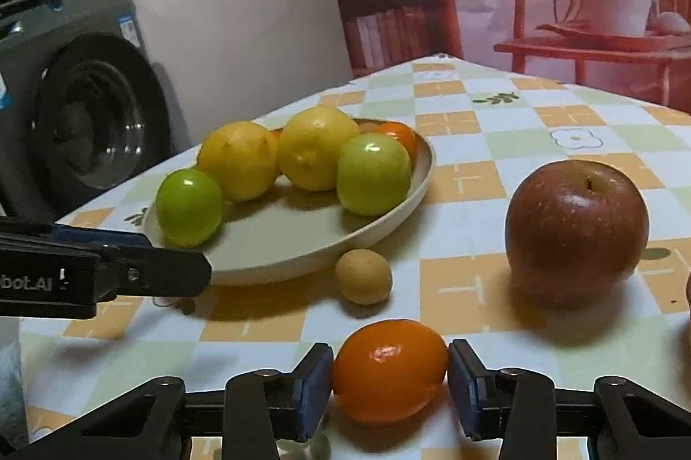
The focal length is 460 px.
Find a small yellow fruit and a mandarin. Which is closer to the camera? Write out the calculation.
Small yellow fruit: at (363, 278), depth ≈ 20.6 cm
Mandarin: at (391, 372), depth ≈ 12.9 cm
Compare the depths: 12.9 < 20.6
Closer to the camera: mandarin
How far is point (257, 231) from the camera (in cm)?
28.2
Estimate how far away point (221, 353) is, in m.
0.205
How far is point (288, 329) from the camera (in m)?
0.212
